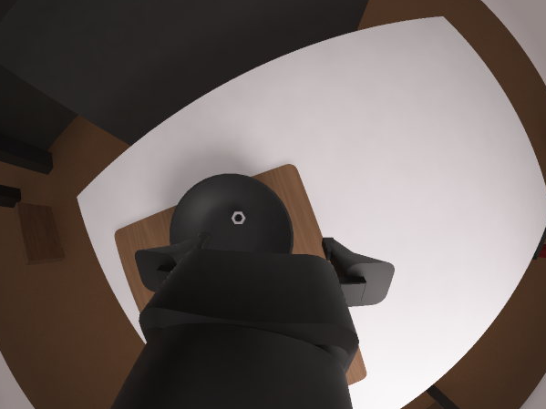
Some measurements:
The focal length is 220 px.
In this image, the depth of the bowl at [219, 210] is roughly 0.29 meters.
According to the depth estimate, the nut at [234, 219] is 0.28 meters from the camera.
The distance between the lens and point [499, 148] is 0.30 meters.
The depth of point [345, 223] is 0.30 meters.
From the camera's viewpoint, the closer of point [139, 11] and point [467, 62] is point [139, 11].
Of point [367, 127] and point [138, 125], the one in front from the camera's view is point [367, 127].
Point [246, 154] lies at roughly 0.31 meters from the camera.
